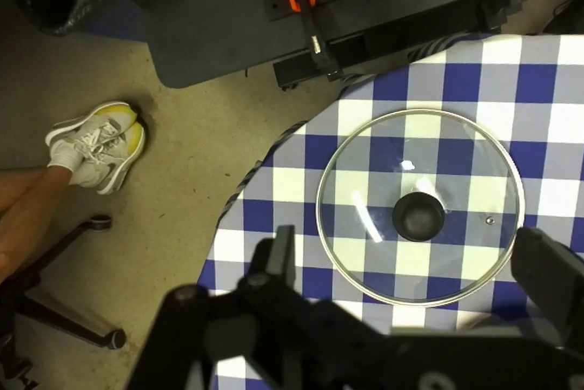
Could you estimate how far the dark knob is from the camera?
Approximately 45.1 cm.
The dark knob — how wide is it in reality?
Approximately 5.8 cm.
